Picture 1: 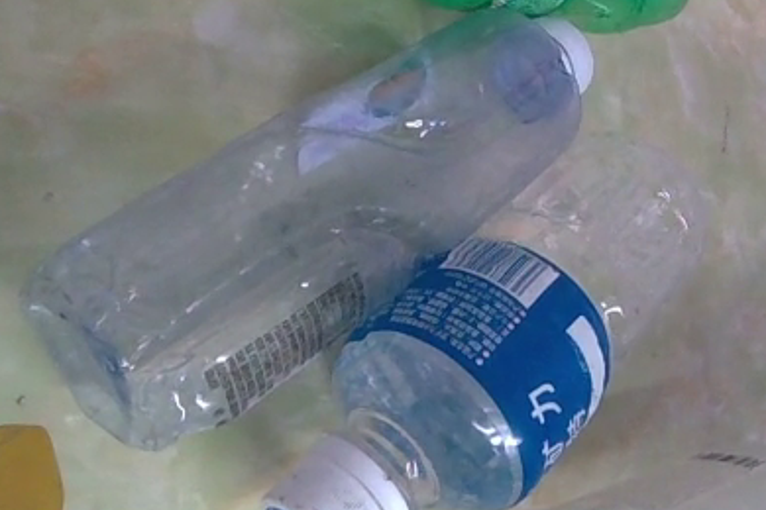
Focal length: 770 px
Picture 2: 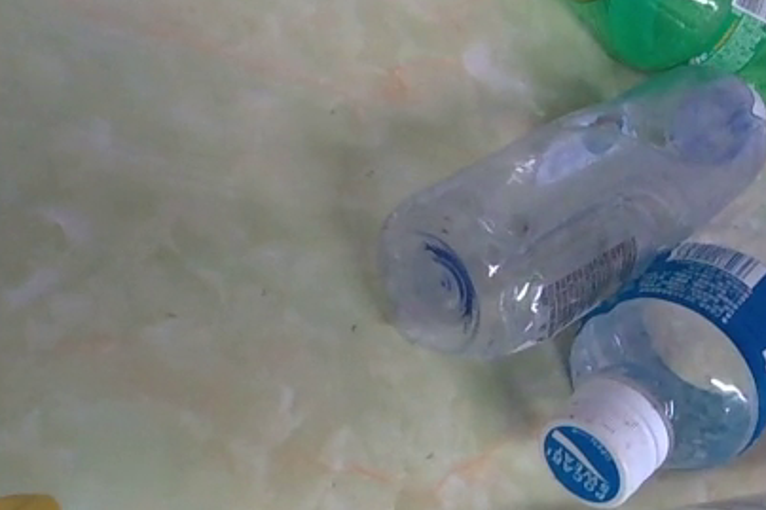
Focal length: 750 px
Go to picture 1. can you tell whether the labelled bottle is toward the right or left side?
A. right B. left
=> B
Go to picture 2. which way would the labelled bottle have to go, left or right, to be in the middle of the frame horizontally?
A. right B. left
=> B
